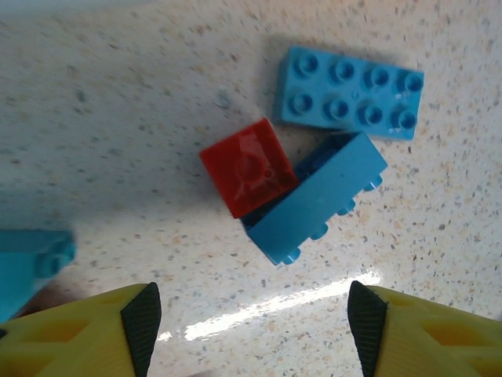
Q: If a tool sweeps the red lego at [248, 165] leftward in the camera image, does the red lego at [248, 165] get closer to the light blue lego at [328, 90]?
A: no
Q: Suppose this photo were printed on window glass so it reads correctly from indoors. Seen from outdoors, is the red lego at [248, 165] to the left or right of the light blue lego at [328, 90]?
A: right
Q: If something struck the blue brick at [34, 255] on its right as seen in the photo, would the blue brick at [34, 255] move toward the edge or the middle of the frame?
A: the edge
